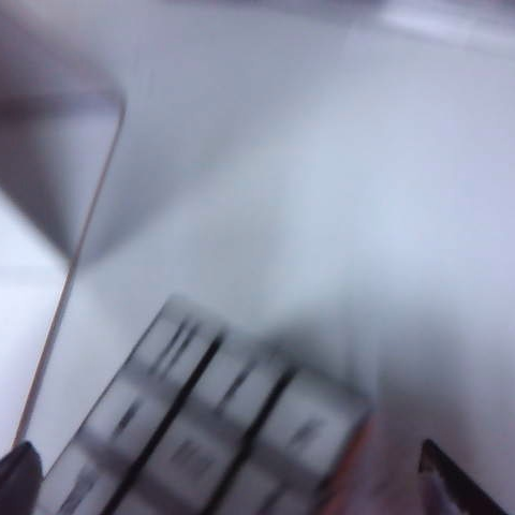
> At which pixel can you see the cube, and how far away, in centimetres?
(204, 430), 10.5 cm
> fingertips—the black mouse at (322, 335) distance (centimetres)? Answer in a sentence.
I can't tell, because I don't see any black mouse.
